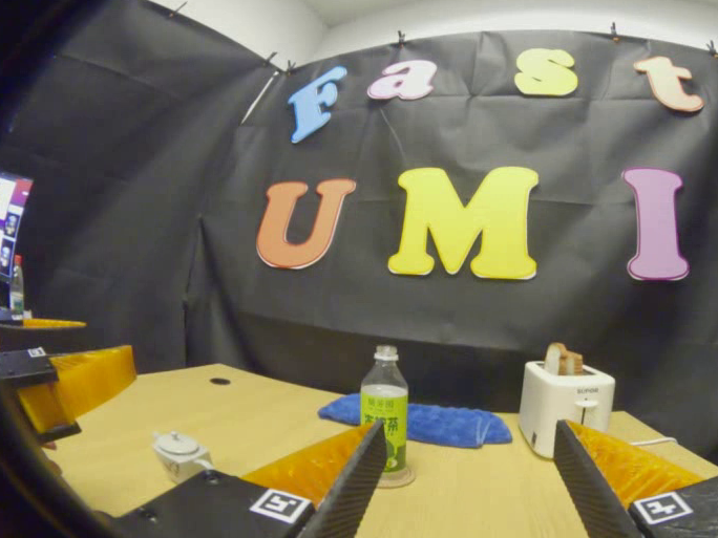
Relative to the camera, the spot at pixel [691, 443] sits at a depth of 36.7 cm.
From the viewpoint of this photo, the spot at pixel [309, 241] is 99.8 cm away.
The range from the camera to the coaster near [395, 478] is 38.3 cm.
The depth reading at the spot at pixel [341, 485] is 8.9 cm.
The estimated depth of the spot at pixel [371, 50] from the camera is 122.0 cm.
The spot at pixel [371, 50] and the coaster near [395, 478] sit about 164.6 cm from each other.
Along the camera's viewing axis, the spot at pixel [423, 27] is 117.7 cm out.
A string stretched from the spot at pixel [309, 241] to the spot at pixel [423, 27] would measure 123.7 cm.
